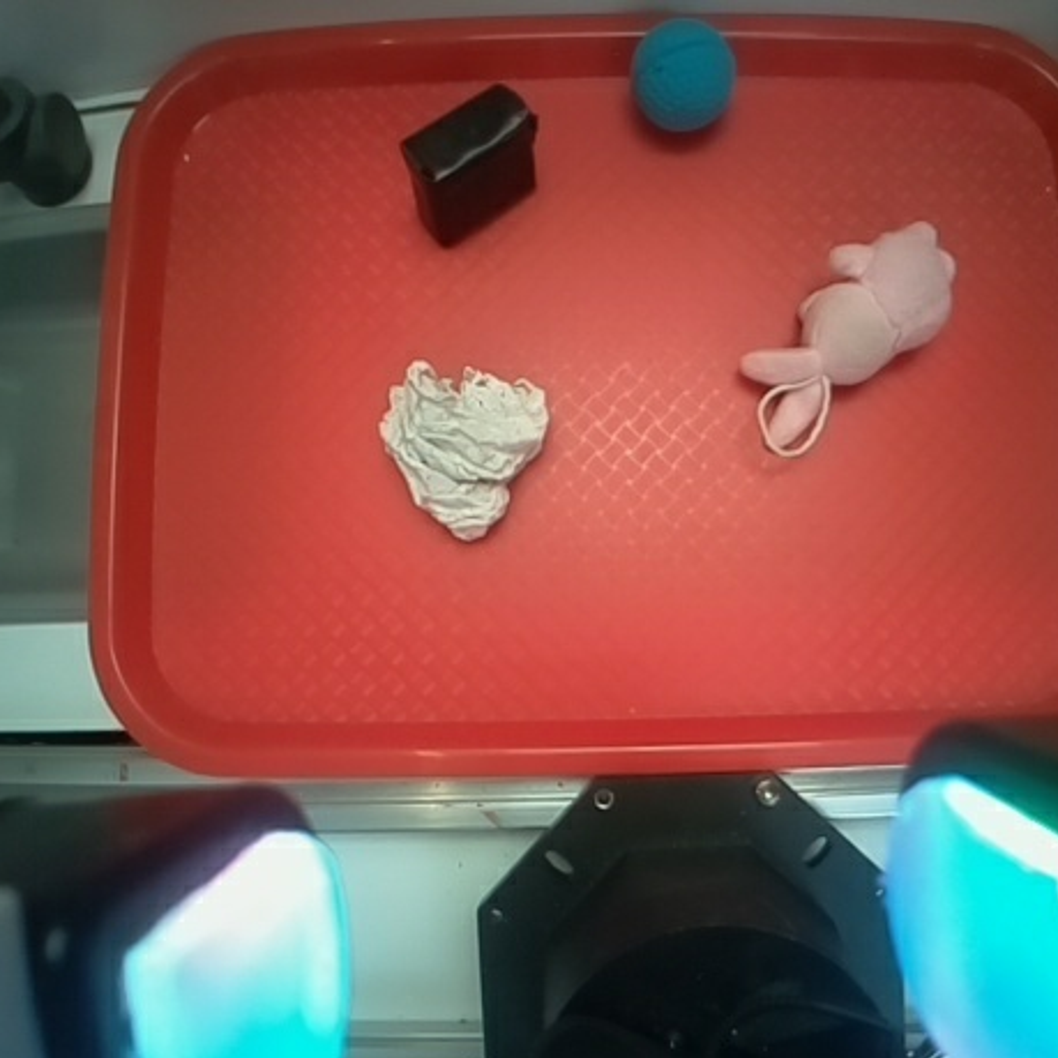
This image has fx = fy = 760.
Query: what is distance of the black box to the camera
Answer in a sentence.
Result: The camera's distance to the black box comes out to 26.5 centimeters.
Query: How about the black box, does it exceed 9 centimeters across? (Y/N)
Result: N
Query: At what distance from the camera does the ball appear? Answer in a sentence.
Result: The z-distance from the camera to the ball is 27.9 centimeters.
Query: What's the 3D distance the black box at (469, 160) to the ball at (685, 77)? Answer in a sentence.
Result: The distance from the black box to the ball is 8.9 centimeters.
